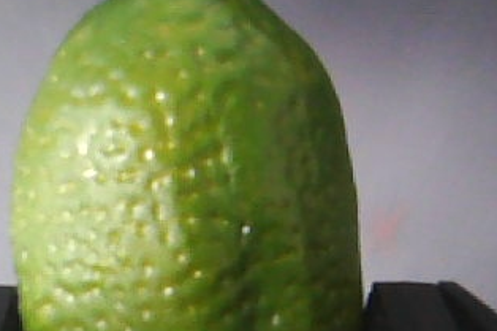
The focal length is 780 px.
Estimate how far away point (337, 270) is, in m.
0.110
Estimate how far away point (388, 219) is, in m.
0.323
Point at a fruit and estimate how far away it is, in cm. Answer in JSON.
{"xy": [185, 243], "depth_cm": 10.0}
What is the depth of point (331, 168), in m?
0.112
